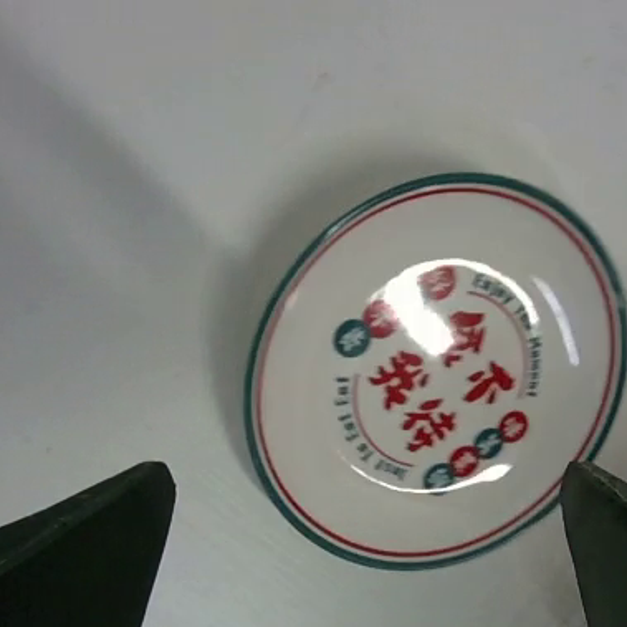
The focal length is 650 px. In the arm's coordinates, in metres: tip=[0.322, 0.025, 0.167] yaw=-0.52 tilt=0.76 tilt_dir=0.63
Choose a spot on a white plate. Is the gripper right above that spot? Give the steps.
White plate: pixel (437, 363)
Spot straight below the gripper: (253, 381)
Offset right in the picture ≈ 0.092 m
Offset up in the picture ≈ 0.003 m
Picture right, in the arm's axes = (cos(yaw), sin(yaw)) = (cos(-0.52), sin(-0.52)) = (0.868, -0.497)
Picture up, in the arm's axes = (-sin(yaw), cos(yaw)) = (0.497, 0.868)
Move = offset right × picture right + offset up × picture up = 0.092 × (0.868, -0.497) + 0.003 × (0.497, 0.868) = (0.081, -0.043) m
Goal = tip + move = (0.322, 0.025) + (0.081, -0.043) = (0.403, -0.018) m
Distance to move = √(0.081² + (-0.043)²) = 0.092 m
Lined up (within 0.02 m)? 0.092 ≥ 0.02, so no
